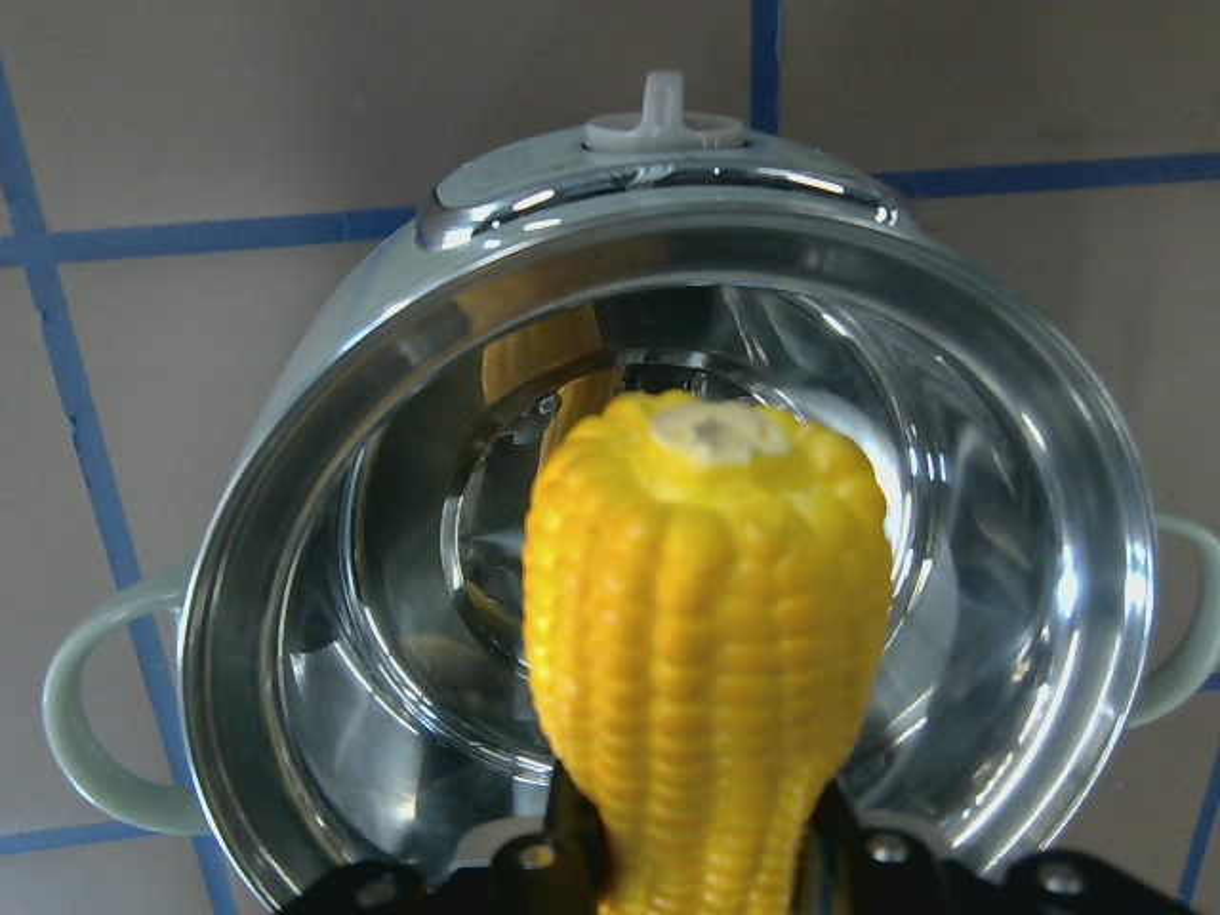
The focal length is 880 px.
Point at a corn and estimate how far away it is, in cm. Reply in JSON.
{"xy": [706, 557], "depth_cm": 10.2}
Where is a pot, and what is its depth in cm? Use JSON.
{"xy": [658, 248], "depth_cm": 17.9}
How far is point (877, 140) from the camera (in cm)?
30.5
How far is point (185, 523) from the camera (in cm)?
32.3
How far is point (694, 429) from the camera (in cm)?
11.1
